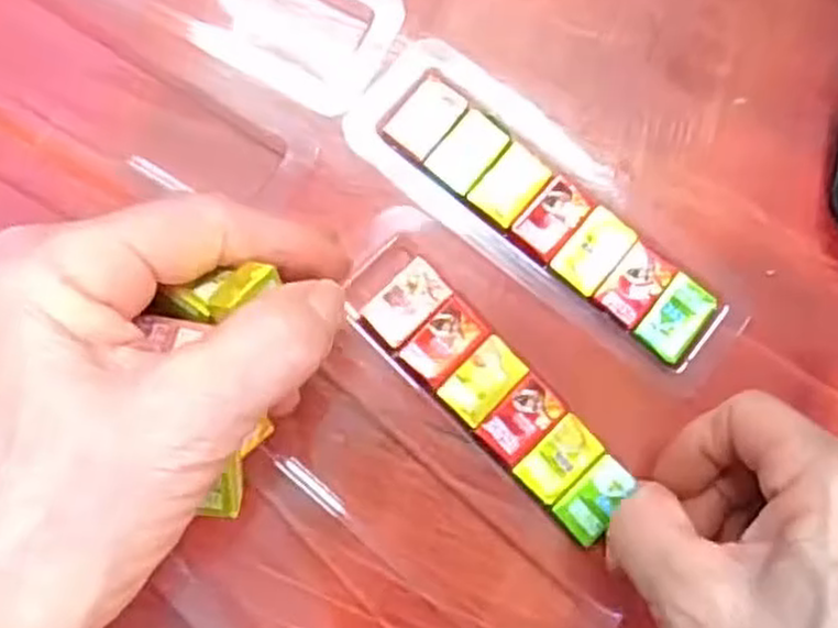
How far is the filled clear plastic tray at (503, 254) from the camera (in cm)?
26.5
